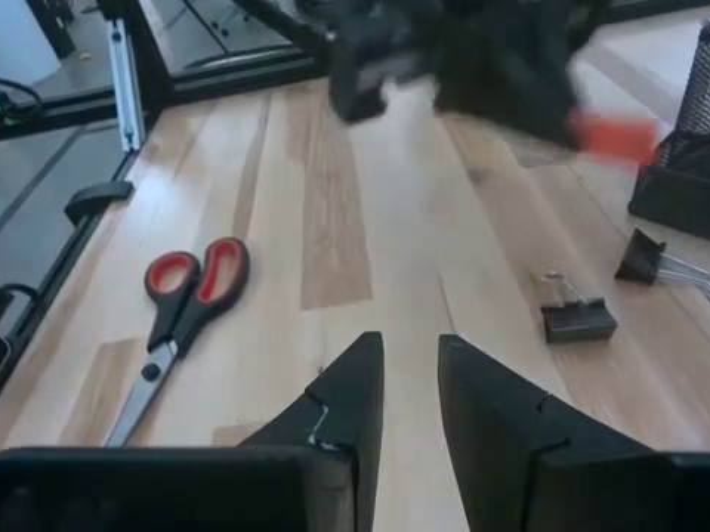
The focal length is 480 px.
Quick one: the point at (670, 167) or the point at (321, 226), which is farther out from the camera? point at (321, 226)
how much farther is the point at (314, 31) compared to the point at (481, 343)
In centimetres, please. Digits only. 31.2
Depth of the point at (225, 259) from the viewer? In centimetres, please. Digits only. 34.7
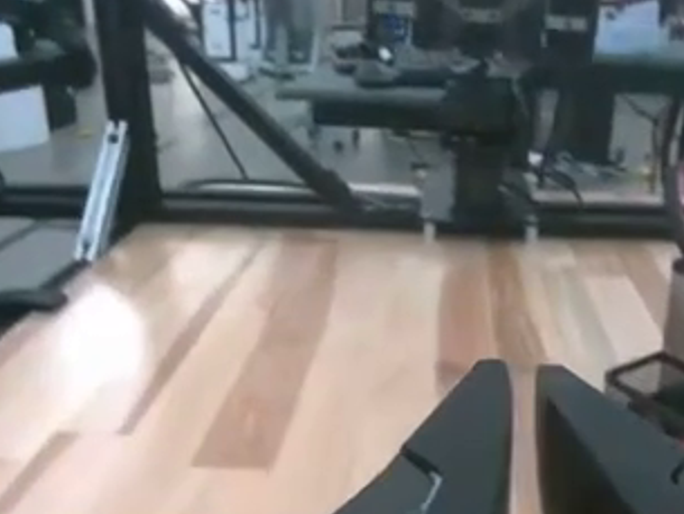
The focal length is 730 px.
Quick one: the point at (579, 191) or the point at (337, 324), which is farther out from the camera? point at (579, 191)
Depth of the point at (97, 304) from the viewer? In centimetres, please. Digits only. 62.2
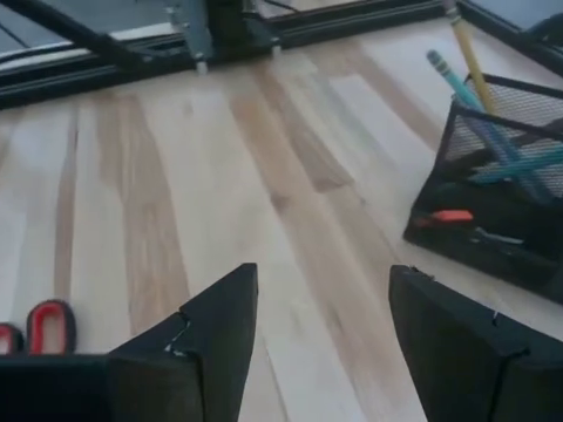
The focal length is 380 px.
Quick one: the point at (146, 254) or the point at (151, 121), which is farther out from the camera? point at (151, 121)
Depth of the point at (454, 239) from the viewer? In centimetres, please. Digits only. 28.2
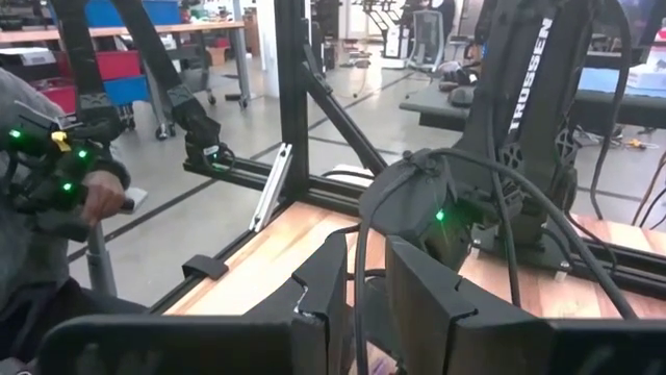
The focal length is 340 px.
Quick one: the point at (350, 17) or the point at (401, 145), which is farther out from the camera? point at (350, 17)
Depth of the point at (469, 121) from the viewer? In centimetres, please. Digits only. 29.7
